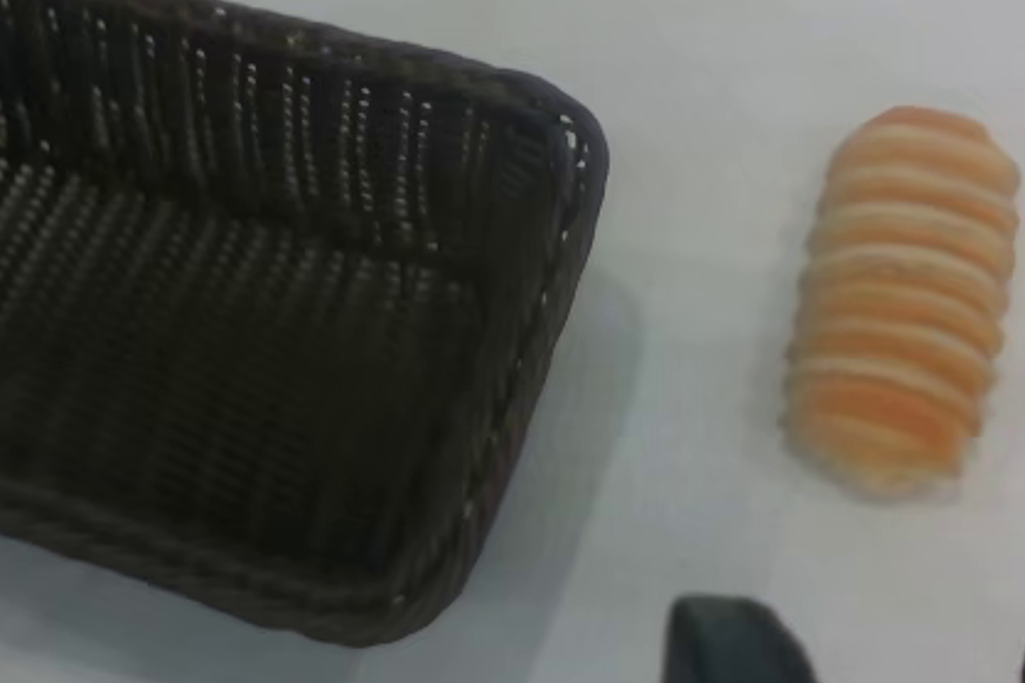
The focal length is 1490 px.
When the bread and the basket are compared by camera distance, the farther is the basket.
Straight-line distance, the basket near (210, 126) to the bread near (900, 296): 246 mm.
At its longest, the bread measures roughly 136 mm.
